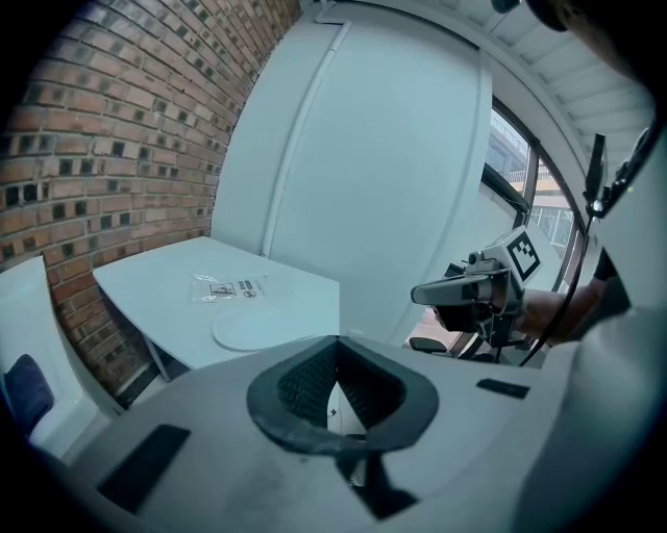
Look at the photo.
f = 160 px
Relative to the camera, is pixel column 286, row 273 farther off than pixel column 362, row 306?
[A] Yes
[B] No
B
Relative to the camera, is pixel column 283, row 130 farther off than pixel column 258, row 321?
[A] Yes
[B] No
A
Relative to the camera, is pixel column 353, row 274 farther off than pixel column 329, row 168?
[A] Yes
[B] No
A
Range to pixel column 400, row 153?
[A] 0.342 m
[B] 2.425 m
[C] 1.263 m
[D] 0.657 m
D
